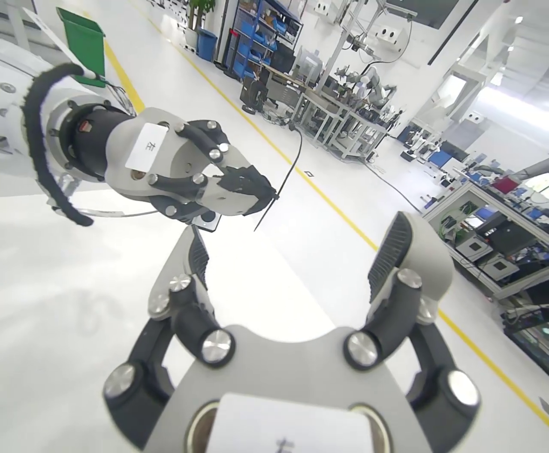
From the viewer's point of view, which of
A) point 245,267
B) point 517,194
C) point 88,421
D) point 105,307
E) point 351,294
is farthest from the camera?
point 517,194

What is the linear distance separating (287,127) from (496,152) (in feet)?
17.354

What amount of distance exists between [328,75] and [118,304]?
4837mm

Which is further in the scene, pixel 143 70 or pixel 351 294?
pixel 143 70

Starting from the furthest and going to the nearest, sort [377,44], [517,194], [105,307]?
1. [377,44]
2. [517,194]
3. [105,307]

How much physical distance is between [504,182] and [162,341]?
11.693 ft

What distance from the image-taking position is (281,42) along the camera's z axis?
4.379 metres

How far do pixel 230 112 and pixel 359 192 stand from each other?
2.458 metres

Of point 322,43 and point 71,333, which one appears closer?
point 71,333

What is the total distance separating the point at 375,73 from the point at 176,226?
3839mm

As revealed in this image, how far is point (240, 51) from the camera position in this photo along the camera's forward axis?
4484 millimetres

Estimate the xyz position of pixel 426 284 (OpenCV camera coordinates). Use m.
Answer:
(0.055, 0.029, 0.078)

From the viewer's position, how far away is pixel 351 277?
63.21 inches

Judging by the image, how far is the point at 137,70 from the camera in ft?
8.564

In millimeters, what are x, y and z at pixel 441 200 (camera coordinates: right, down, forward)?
(2056, -151, 2612)

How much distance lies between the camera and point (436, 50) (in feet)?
15.153

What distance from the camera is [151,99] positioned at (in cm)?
223.6

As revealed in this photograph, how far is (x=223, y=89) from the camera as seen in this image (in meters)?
3.783

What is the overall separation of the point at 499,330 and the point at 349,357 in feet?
10.215

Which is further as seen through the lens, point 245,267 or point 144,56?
point 144,56

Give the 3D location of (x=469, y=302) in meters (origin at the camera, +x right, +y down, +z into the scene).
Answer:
(1.959, 0.995, 2.100)

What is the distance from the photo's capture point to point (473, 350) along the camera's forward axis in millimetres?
1595

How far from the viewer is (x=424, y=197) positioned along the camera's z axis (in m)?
4.658
